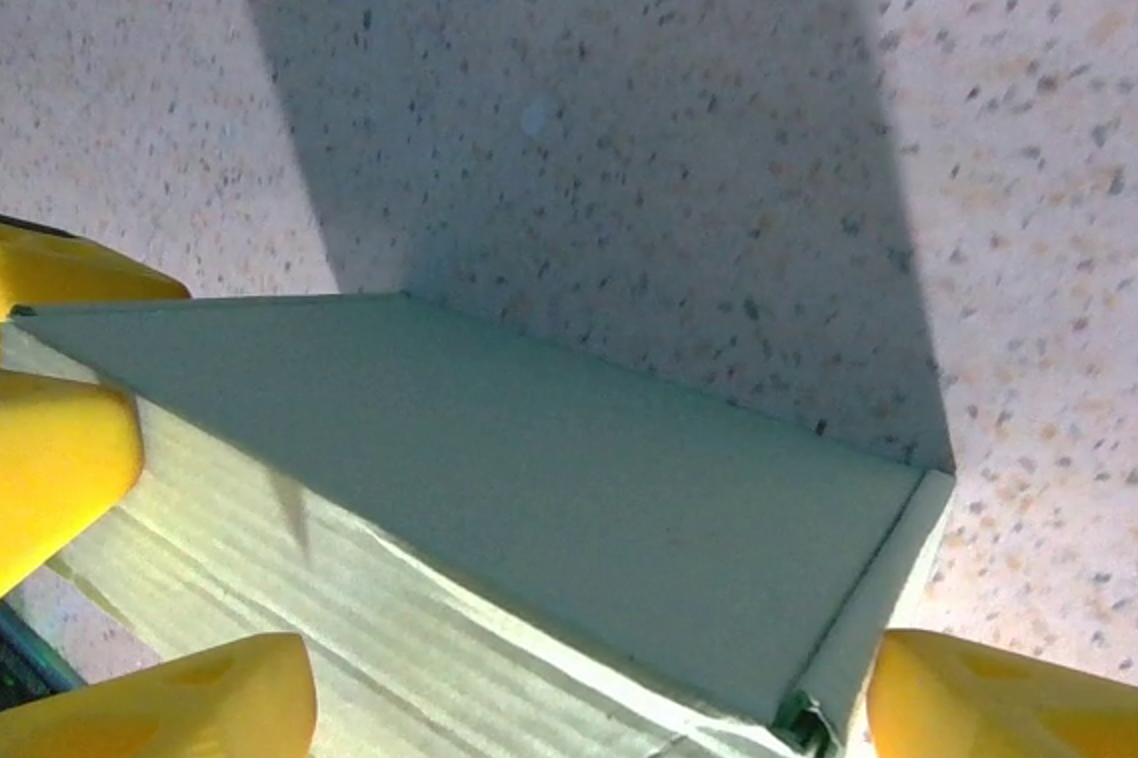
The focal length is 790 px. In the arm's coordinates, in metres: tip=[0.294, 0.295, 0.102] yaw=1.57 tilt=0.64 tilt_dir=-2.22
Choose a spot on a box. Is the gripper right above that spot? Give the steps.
Box: at (535, 495)
Where the gripper would land: (588, 672)
Gap right in the image ≈ -0.016 m
Gap up in the image ≈ 0.017 m
Image right, in the arm's axes = (cos(yaw), sin(yaw)) = (cos(1.57), sin(1.57)) = (0.001, 1.000)
Image up, in the arm's axes = (-sin(yaw), cos(yaw)) = (-1.000, 0.001)
Move = gap right × image right + gap up × image up = -0.016 × (0.001, 1.000) + 0.017 × (-1.000, 0.001) = (-0.017, -0.016) m
New position = tip + move = (0.294, 0.295) + (-0.017, -0.016) = (0.277, 0.279) m
Distance to move = √((-0.017)² + (-0.016)²) = 0.023 m
Lined up (within 0.02 m)? 0.023 ≥ 0.02, so no
